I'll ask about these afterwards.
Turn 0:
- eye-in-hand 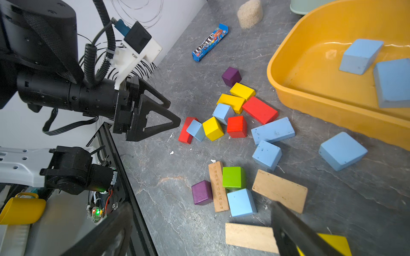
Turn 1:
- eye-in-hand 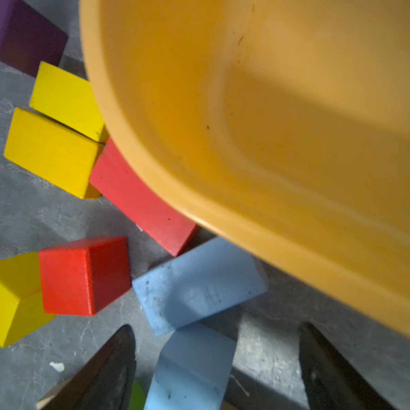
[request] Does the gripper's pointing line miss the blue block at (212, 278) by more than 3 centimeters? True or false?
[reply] False.
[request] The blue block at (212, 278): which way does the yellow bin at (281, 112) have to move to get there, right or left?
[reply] Left.
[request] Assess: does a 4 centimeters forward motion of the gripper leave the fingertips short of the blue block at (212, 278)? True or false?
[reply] False.
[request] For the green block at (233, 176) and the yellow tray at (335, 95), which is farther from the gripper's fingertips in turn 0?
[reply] The yellow tray.
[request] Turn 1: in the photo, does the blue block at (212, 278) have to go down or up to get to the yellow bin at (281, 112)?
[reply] Up.
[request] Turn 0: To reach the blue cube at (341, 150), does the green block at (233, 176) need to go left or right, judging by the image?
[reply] Right.
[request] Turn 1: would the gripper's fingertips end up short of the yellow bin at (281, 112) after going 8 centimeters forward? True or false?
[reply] False.
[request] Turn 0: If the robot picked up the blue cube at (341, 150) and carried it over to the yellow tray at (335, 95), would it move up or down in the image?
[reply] Up.
